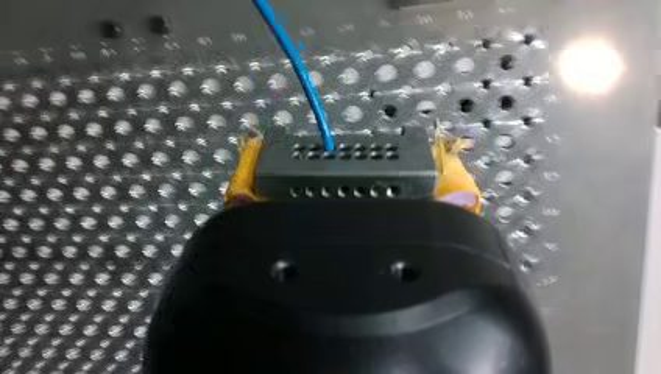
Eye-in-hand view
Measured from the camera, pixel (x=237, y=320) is 7.2 cm away.
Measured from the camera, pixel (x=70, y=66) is 28.0 cm away.
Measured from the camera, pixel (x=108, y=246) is 31.2 cm away.
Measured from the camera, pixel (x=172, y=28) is 26.3 cm away.
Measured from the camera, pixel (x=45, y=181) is 30.6 cm away.
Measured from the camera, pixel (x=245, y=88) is 26.5 cm away.
